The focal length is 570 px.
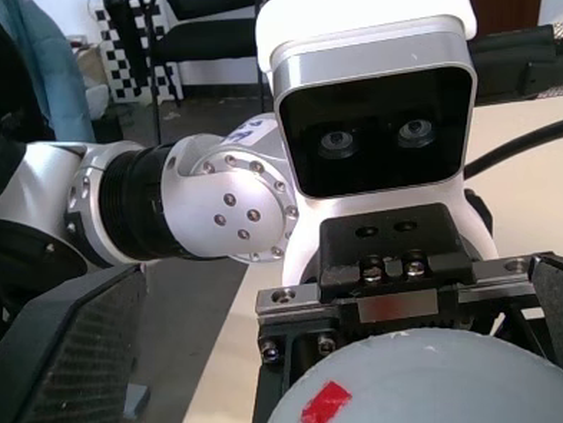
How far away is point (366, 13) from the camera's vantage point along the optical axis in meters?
0.118

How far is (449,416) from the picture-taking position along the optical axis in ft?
0.235

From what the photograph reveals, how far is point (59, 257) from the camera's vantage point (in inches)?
10.99

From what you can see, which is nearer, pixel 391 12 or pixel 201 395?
pixel 391 12

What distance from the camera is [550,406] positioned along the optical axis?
7.1 centimetres

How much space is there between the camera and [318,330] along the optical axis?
0.129m

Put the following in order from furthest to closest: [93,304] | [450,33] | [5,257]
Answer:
[5,257] > [450,33] > [93,304]

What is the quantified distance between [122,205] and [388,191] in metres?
0.159

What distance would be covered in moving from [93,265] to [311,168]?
7.39 inches

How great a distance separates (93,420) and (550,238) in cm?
39.4

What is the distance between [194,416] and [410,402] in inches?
9.91

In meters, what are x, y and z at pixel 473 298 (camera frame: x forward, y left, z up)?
(0.124, -0.043, -0.020)

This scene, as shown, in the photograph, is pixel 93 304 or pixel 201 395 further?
pixel 201 395

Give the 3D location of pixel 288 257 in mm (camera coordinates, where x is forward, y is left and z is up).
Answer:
(170, -2, -14)

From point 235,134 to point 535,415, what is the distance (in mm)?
205

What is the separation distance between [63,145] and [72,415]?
258 mm

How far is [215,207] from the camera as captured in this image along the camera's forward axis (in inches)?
9.78

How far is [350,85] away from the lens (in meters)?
0.116

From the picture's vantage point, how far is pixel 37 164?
28.9 centimetres

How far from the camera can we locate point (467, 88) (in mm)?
119

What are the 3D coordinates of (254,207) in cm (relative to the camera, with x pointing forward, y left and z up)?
(24.3, 1.1, 0.2)

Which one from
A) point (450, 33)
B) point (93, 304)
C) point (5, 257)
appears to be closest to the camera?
point (93, 304)

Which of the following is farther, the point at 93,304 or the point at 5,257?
the point at 5,257
